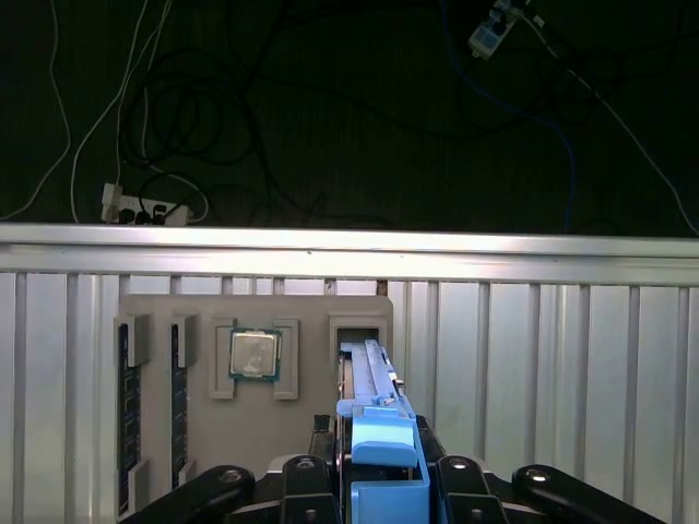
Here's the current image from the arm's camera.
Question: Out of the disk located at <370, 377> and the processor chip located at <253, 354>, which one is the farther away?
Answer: the processor chip

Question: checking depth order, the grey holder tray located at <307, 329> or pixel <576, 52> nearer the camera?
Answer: the grey holder tray located at <307, 329>

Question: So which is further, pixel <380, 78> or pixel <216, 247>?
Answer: pixel <380, 78>

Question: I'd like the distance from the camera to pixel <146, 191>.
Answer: approximately 45.4 inches

